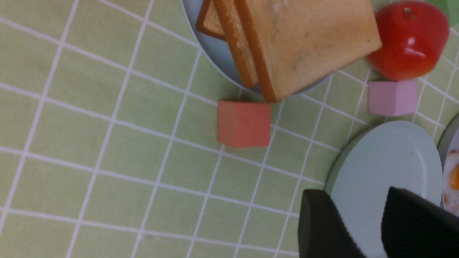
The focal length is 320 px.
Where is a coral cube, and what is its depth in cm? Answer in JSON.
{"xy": [244, 116], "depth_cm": 25.7}
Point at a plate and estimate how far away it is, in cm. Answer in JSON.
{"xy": [389, 158], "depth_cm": 39.0}
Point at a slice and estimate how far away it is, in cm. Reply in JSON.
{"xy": [208, 22], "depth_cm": 25.1}
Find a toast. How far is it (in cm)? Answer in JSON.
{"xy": [310, 35], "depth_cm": 23.6}
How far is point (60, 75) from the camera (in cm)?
22.6
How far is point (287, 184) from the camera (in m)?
0.328
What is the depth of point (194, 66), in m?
0.269
